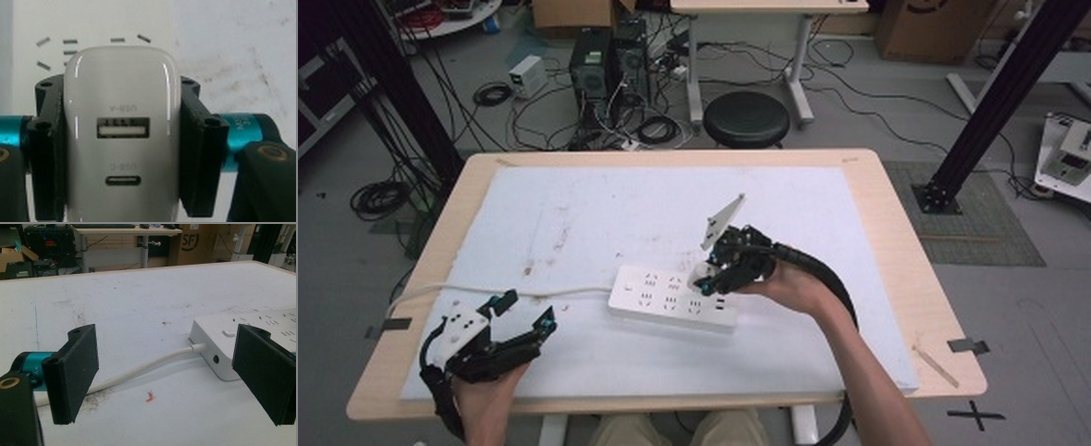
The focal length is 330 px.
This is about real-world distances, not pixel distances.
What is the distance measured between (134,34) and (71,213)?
11.1cm

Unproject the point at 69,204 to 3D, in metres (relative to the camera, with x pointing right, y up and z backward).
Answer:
(-0.024, -0.028, -0.097)

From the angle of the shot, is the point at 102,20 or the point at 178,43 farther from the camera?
the point at 178,43

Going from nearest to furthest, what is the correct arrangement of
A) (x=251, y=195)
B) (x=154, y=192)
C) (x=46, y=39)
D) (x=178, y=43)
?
(x=251, y=195), (x=154, y=192), (x=46, y=39), (x=178, y=43)

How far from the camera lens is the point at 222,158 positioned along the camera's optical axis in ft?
0.29

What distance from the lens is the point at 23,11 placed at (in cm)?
17.1

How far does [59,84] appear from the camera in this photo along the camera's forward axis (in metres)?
0.11

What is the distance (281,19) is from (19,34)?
0.17 m

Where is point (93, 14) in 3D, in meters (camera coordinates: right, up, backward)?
(-0.030, 0.052, -0.178)

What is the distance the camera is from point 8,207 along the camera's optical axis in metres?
0.06

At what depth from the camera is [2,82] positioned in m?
0.19

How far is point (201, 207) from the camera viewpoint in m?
0.10

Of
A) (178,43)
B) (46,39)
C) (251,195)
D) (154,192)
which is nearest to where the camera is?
(251,195)

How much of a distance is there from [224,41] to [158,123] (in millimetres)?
143

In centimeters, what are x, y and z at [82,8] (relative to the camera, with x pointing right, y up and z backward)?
(-3.6, 5.6, -17.8)

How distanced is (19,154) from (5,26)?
15.1 centimetres

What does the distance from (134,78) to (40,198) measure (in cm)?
4.3

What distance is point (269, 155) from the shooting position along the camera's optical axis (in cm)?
8.1

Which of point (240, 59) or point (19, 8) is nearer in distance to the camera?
point (19, 8)

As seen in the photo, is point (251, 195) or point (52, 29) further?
point (52, 29)

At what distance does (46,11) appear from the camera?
173 millimetres

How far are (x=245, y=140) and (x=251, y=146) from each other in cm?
1.1

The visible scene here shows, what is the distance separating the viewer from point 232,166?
0.09m
